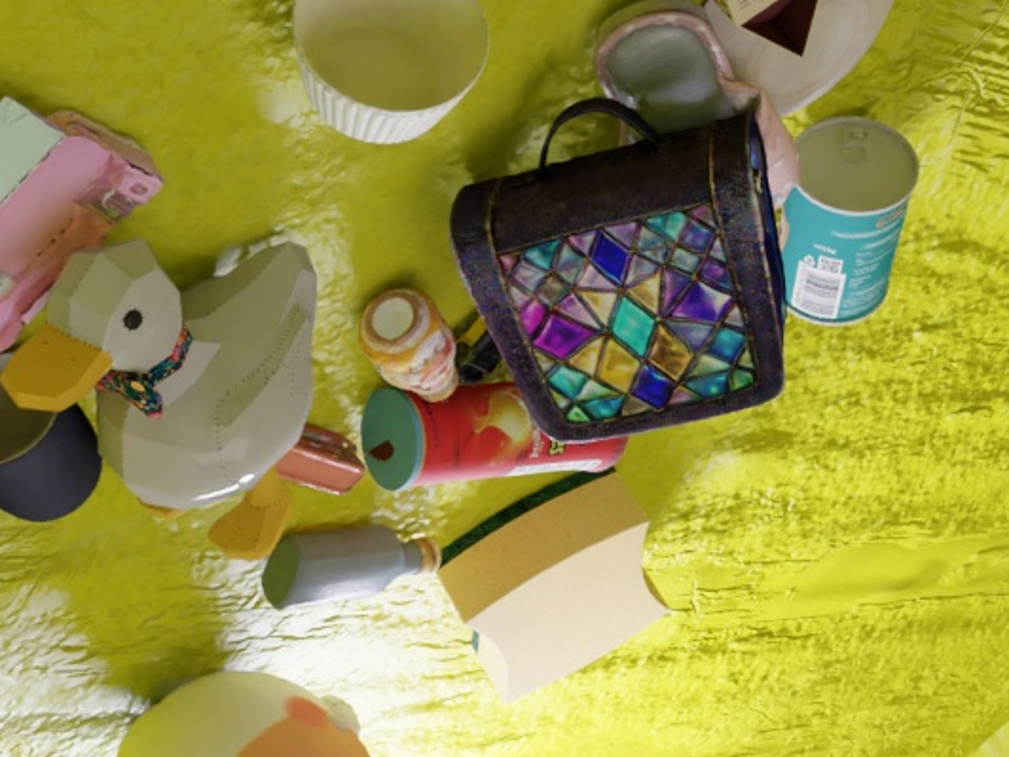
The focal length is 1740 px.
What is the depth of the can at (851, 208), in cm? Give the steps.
Edges: (866, 118), (828, 326)
Physical size across the view ≈ 17.1 cm
Size in pixels = √((866 − 828)² + (326 − 118)²) = 211 px
Depth = focal length × physical size / size in pixels = 1740 × 17.1 / 211 = 141.0 cm
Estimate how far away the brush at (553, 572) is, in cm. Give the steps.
Edges: (456, 612), (647, 518)
Physical size across the view ≈ 20.8 cm
Size in pixels = √((647 − 456)² + (612 − 518)²) = 213 px
Depth = focal length × physical size / size in pixels = 1740 × 20.8 / 213 = 169.9 cm
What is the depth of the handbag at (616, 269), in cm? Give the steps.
Edges: (603, 98), (603, 439)
Physical size across the view ≈ 23.3 cm
Size in pixels = 439 − 98 = 341 px
Depth = focal length × physical size / size in pixels = 1740 × 23.3 / 341 = 118.9 cm
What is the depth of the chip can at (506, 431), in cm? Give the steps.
Edges: (359, 450), (625, 440)
Physical size across the view ≈ 21.6 cm
Size in pixels = √((625 − 359)² + (450 − 440)²) = 266 px
Depth = focal length × physical size / size in pixels = 1740 × 21.6 / 266 = 141.3 cm
